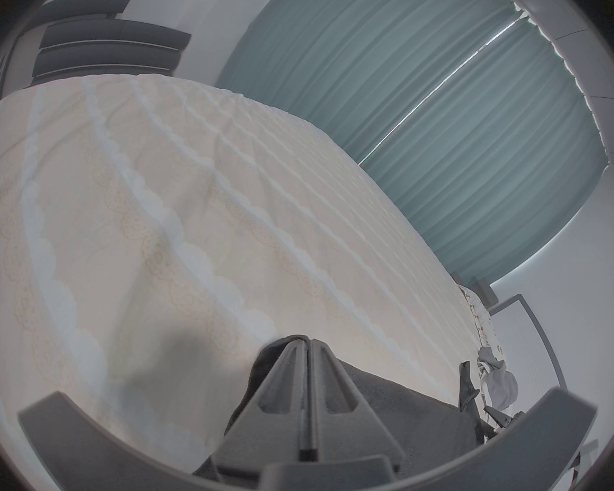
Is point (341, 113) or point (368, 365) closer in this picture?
point (368, 365)

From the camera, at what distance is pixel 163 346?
0.209 feet

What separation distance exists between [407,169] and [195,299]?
4.786ft

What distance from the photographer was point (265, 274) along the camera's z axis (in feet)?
0.430

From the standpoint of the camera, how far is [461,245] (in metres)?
1.214

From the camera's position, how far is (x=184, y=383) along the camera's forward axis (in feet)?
0.197

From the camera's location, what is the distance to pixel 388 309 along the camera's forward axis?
217 millimetres

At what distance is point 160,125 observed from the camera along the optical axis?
149 mm

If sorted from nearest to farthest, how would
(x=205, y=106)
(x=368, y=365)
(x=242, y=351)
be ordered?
1. (x=242, y=351)
2. (x=368, y=365)
3. (x=205, y=106)

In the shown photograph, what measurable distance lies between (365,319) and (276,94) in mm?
1764

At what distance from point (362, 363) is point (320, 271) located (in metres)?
0.094

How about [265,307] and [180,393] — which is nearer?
[180,393]

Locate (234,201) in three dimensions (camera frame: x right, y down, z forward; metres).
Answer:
(-0.066, -0.041, 0.156)

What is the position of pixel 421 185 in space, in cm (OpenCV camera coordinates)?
(85.2, -45.1, 116.4)

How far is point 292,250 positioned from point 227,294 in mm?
78

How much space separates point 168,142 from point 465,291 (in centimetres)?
168.7

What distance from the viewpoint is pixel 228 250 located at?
0.401 feet

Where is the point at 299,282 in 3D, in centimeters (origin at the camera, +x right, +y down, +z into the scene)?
(-0.6, 3.1, 14.9)

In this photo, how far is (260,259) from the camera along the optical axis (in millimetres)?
137

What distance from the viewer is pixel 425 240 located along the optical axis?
1.337 meters

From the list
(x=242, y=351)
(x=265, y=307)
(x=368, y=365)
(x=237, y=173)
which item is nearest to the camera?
(x=242, y=351)

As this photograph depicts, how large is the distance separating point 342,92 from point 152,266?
5.109 ft

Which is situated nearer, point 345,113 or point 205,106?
point 205,106
